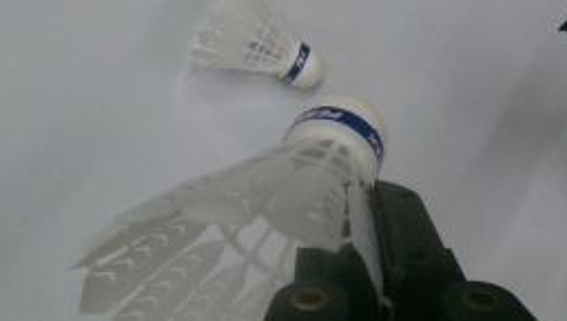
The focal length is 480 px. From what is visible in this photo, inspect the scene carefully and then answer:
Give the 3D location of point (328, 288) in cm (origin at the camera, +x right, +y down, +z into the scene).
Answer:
(0.7, 2.0, 7.4)

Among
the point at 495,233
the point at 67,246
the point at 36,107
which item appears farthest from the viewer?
the point at 495,233

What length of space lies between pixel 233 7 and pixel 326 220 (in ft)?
0.65

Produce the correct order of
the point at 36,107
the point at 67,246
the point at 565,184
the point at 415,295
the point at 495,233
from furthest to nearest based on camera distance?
1. the point at 565,184
2. the point at 495,233
3. the point at 36,107
4. the point at 67,246
5. the point at 415,295

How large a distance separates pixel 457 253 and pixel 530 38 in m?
0.19

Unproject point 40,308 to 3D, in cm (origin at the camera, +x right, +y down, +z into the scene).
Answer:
(-12.1, 7.5, 24.6)

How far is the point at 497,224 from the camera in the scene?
1.029 ft

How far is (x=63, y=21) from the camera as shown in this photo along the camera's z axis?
30.1cm

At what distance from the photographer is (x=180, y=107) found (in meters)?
0.30

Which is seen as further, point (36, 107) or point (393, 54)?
point (393, 54)

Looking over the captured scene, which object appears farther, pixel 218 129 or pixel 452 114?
pixel 452 114

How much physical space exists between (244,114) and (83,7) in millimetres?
116

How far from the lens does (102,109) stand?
0.944ft

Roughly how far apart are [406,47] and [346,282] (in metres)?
0.29

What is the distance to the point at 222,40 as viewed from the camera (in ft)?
0.89

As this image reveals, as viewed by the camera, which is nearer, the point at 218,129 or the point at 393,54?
the point at 218,129

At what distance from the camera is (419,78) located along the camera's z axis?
34.0cm

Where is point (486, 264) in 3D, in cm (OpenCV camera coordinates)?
(13.3, 6.8, 30.2)

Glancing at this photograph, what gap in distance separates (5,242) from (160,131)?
98 millimetres

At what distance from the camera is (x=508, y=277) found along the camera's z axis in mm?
302

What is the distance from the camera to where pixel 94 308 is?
0.803 feet

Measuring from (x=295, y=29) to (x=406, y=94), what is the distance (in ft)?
0.29

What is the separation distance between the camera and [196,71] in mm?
308
